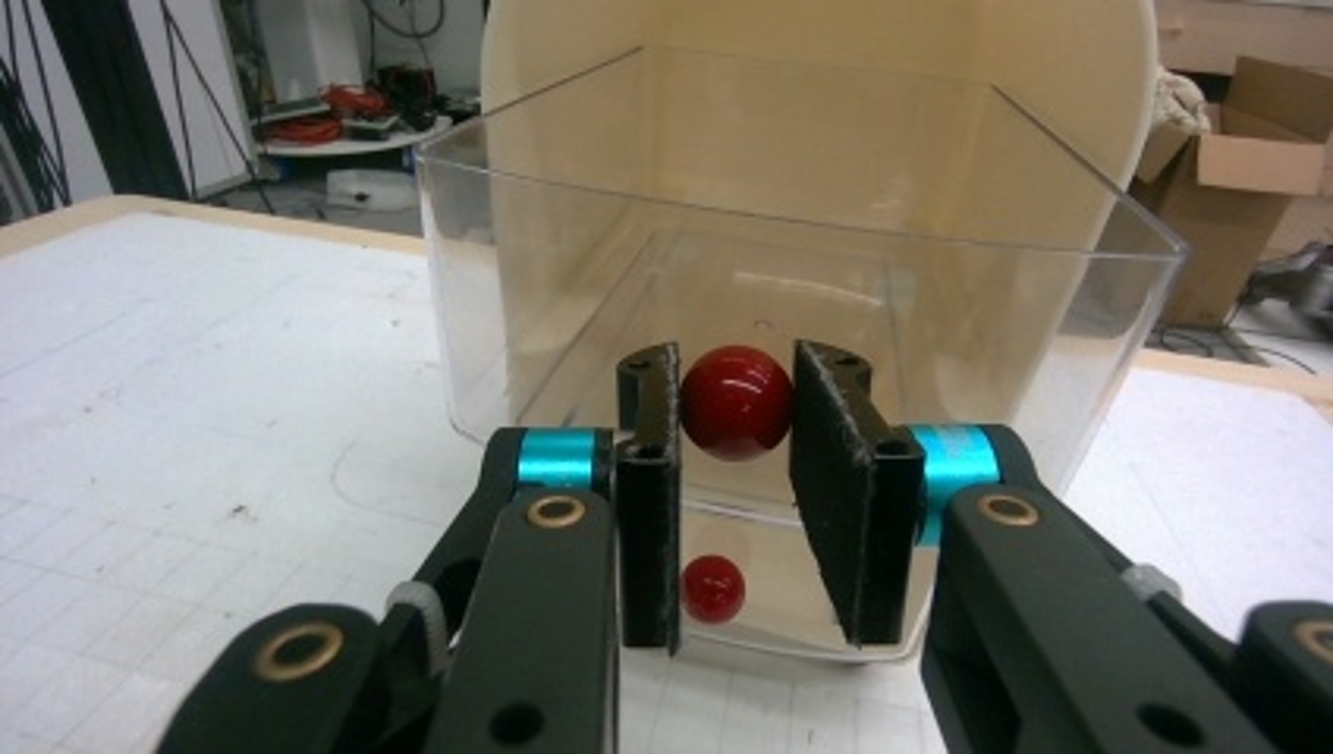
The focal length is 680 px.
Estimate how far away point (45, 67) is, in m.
1.03
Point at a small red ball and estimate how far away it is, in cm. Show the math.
Position in the image: (715, 589)
Opposite edges: (713, 554), (713, 623)
Size in the image = 623 − 554 = 69 px
Actual size ≈ 1.7 cm
Distance = focal length × actual size ÷ size in the image = 680 × 1.7 ÷ 69 = 16.8 cm
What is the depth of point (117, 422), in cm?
30.0
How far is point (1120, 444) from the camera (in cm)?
33.6
